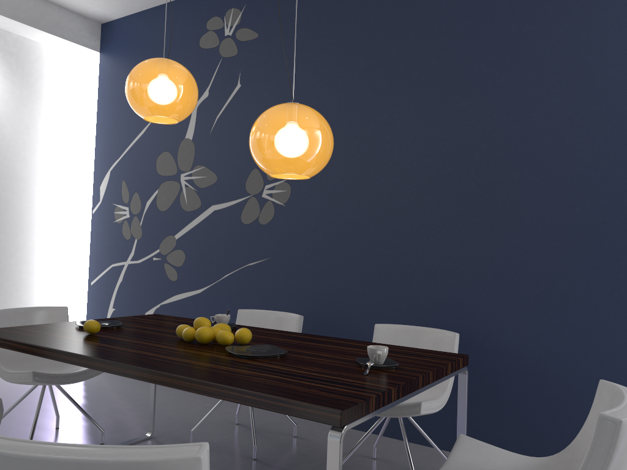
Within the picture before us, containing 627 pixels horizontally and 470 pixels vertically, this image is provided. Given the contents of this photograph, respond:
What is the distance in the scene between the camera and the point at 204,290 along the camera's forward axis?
4611 millimetres

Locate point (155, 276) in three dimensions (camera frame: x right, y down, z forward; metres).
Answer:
(-1.44, 0.38, 4.95)

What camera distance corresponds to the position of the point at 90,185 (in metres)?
5.85

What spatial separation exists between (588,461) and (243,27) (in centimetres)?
407

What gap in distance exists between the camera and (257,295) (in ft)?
14.1

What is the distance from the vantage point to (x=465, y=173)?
3.44 metres

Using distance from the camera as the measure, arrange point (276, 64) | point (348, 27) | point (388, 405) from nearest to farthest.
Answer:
point (388, 405) → point (348, 27) → point (276, 64)

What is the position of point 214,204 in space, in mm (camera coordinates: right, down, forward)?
(-843, -257, 4600)

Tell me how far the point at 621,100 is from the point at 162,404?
3.74 meters

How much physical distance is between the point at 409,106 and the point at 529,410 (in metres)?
2.05

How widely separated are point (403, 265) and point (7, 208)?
3.81 metres

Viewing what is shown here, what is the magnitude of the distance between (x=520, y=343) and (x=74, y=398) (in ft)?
11.0

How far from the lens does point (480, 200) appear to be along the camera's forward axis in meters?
3.37

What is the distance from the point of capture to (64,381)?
10.0ft

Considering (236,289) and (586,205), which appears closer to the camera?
(586,205)

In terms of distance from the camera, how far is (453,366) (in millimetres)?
2233

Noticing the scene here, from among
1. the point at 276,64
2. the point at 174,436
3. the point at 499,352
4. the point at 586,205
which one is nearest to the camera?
the point at 586,205

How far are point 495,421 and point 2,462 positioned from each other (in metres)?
2.86

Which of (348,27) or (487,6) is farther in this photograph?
(348,27)

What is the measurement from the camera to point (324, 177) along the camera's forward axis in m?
4.01

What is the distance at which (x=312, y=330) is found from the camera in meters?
4.00

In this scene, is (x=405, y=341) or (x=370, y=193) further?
(x=370, y=193)

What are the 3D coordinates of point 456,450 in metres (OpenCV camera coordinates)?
(0.53, 0.80, 2.01)
